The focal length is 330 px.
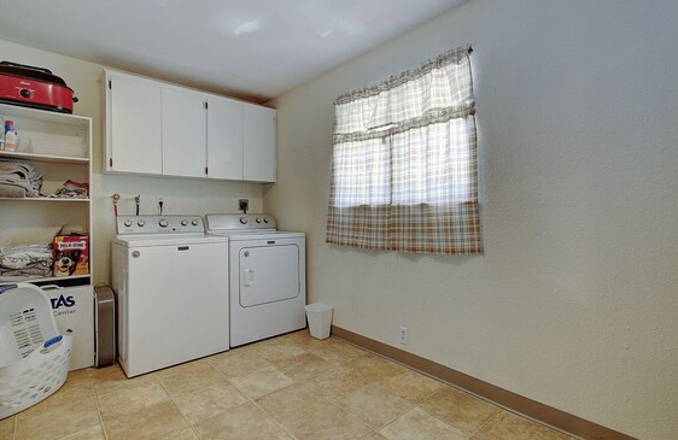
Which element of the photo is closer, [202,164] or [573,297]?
[573,297]

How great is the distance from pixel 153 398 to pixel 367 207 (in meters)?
2.00

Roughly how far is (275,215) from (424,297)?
2105 millimetres

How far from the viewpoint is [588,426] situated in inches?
65.0

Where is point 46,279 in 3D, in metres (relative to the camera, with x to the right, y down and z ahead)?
(-2.11, 0.43, 2.41)

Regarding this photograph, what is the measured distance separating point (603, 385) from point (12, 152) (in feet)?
12.7

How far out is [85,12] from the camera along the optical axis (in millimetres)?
2243

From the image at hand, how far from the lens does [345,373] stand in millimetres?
2450

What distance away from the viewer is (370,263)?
280 cm

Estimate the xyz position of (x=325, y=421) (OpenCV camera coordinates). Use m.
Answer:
(-0.08, 1.14, 1.88)

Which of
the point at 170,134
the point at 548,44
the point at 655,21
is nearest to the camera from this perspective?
the point at 655,21

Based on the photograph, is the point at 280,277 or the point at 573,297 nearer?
the point at 573,297

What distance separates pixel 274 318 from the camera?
10.4ft

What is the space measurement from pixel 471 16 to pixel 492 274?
1670 mm

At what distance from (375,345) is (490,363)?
3.21 ft

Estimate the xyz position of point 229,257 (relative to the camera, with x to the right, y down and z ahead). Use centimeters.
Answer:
(-97, 33, 293)

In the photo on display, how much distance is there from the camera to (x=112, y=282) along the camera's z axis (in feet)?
9.37

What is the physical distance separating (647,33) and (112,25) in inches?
128

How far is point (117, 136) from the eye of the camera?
9.22ft

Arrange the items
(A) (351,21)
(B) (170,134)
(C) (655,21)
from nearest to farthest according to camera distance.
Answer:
1. (C) (655,21)
2. (A) (351,21)
3. (B) (170,134)

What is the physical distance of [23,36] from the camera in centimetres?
256

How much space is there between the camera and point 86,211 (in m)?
2.87

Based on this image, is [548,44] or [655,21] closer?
[655,21]
